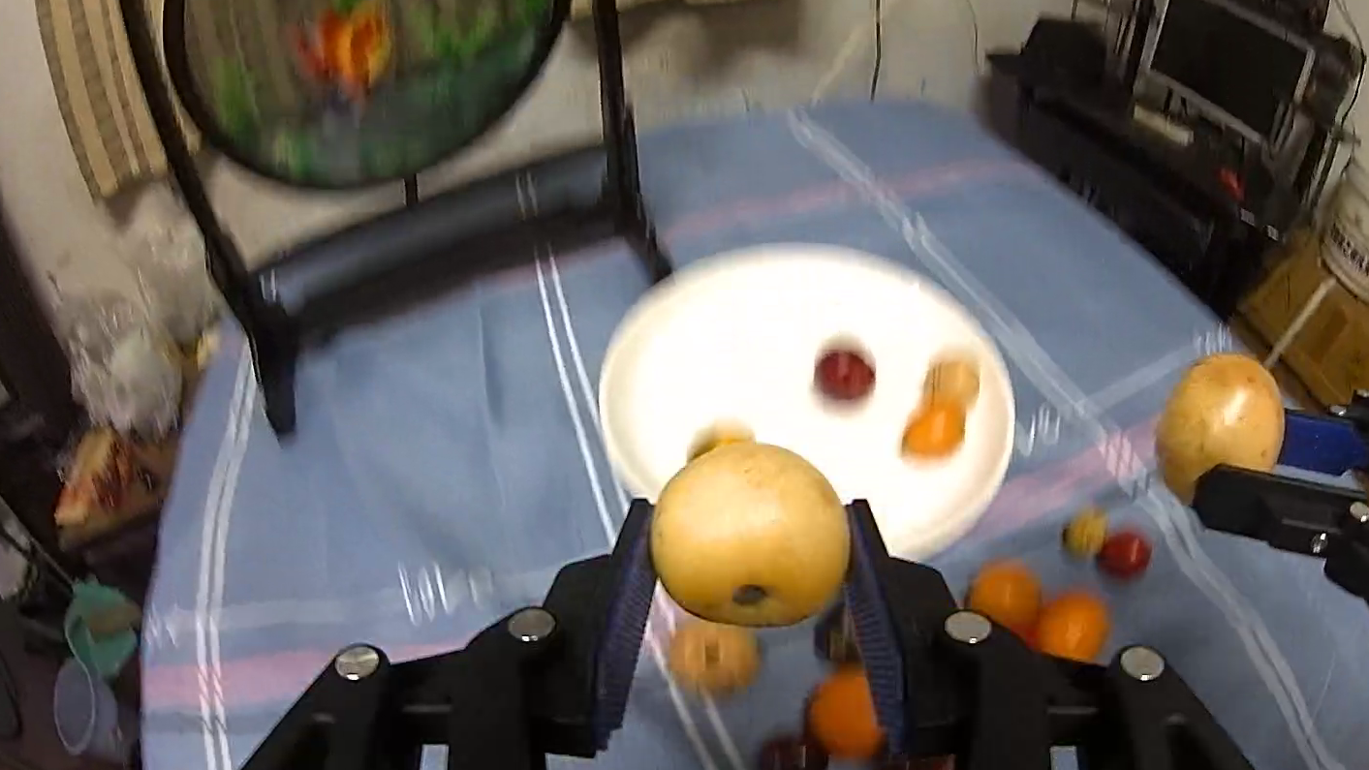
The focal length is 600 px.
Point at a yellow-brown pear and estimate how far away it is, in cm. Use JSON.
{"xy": [750, 535], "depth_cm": 10.0}
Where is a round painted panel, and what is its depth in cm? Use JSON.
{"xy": [360, 0], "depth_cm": 27.6}
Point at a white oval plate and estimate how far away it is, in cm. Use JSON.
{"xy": [738, 339], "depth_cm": 41.9}
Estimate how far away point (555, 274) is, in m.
0.49
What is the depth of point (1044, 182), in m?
0.59
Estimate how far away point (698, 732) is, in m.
0.25
